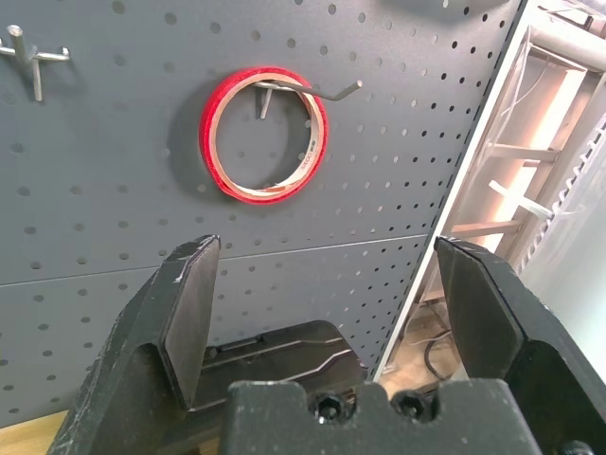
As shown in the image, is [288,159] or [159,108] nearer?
[159,108]

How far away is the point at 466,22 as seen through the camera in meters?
0.307

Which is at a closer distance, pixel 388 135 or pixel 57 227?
pixel 57 227

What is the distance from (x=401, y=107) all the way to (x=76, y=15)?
0.776 ft

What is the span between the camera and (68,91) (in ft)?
0.642

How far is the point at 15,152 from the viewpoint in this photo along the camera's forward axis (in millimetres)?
196

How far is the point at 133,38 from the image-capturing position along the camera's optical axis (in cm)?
19.9

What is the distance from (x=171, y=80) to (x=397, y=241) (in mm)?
273

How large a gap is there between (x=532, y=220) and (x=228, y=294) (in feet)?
2.553

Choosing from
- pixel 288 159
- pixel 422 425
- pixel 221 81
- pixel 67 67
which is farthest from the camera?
pixel 288 159

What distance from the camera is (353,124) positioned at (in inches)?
11.72

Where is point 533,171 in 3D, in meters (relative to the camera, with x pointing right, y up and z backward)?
(0.542, 0.129, -0.864)

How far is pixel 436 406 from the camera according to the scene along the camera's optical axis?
0.059 metres

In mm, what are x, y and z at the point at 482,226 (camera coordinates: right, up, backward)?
(415, 1, -848)

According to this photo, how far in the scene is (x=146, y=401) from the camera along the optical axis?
0.078 m

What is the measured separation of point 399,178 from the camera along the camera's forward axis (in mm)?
355

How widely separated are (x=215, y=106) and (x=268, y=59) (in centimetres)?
4.9

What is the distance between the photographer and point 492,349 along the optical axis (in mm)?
89

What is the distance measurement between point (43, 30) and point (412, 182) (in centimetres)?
30.5

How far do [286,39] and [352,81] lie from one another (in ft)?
0.207

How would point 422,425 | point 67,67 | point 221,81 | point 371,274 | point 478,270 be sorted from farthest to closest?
point 371,274
point 221,81
point 67,67
point 478,270
point 422,425

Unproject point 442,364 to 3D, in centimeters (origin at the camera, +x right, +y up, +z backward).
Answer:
(42.5, -40.9, -110.7)

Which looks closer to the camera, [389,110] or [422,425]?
[422,425]
